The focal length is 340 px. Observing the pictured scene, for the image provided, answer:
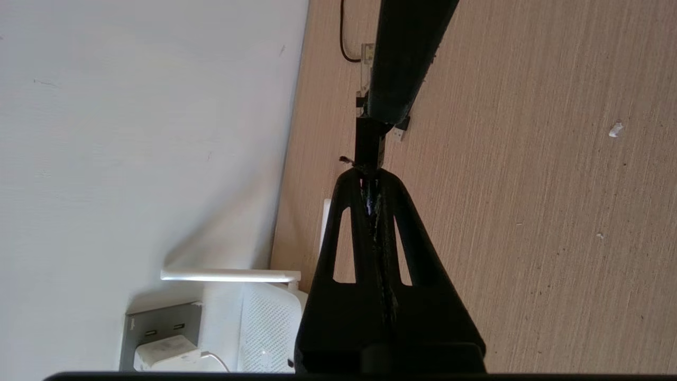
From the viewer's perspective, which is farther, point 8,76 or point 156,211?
point 156,211

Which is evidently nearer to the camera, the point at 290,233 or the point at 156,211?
the point at 156,211

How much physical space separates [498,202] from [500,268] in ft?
0.189

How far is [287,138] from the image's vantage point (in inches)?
19.37

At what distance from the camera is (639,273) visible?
24.5 cm

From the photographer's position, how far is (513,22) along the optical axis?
1.001ft

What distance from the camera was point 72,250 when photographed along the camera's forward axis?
1.099 ft

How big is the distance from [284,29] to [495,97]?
297 mm

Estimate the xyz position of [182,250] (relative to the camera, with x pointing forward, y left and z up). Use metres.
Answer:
(0.411, 0.194, -0.069)

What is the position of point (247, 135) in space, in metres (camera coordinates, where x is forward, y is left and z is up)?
(0.449, 0.126, 0.075)

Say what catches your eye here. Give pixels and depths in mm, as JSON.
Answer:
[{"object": "wall socket", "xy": [158, 326], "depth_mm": 397}, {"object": "adapter", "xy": [164, 352], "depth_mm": 376}, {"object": "router", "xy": [270, 328], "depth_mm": 442}]

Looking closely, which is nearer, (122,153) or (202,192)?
(122,153)

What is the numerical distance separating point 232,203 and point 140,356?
19.8 centimetres

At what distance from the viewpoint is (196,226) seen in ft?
1.373

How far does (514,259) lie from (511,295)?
32mm

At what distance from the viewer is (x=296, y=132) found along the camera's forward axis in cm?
47.7

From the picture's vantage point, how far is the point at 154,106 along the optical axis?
14.43 inches

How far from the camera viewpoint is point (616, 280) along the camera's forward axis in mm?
252
